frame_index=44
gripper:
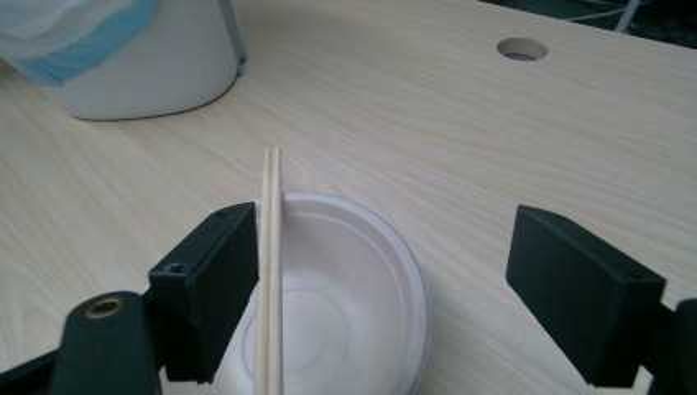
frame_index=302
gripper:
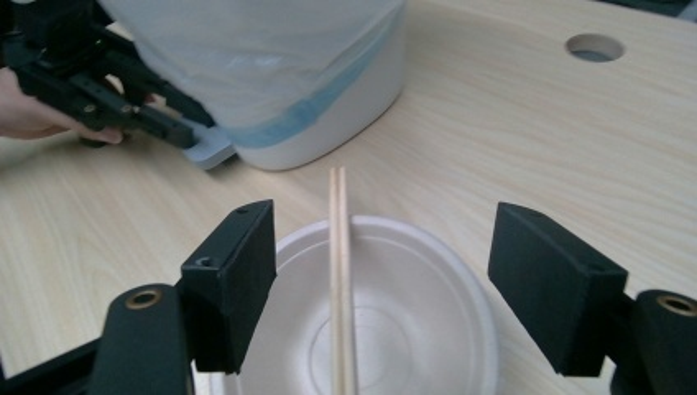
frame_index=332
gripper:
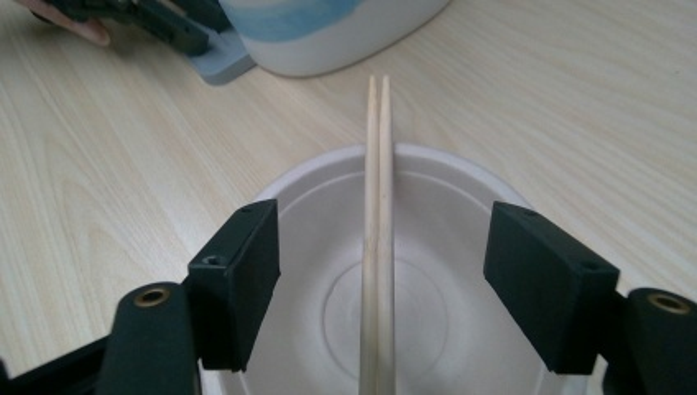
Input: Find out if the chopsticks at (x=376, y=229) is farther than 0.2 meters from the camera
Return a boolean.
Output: false
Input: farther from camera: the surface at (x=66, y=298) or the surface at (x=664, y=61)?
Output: the surface at (x=664, y=61)
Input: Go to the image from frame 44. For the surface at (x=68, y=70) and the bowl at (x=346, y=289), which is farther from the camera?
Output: the surface at (x=68, y=70)
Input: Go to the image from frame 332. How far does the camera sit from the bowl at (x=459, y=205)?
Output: 0.15 meters
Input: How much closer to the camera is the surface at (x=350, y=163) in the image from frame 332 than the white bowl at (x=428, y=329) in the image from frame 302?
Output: 0.05 meters
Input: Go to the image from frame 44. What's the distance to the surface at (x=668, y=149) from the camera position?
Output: 0.26 meters
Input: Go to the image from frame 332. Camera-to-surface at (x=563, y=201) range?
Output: 0.18 meters
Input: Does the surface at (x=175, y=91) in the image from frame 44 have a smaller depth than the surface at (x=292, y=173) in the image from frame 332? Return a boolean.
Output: false
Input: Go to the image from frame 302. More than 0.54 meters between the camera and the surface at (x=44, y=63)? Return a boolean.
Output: false
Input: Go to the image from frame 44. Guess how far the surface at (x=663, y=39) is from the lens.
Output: 1.53 meters
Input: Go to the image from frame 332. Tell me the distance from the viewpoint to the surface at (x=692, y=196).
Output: 0.18 meters
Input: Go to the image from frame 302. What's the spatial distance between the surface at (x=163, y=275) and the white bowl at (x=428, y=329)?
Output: 0.18 meters
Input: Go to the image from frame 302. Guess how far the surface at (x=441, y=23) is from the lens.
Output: 0.40 meters
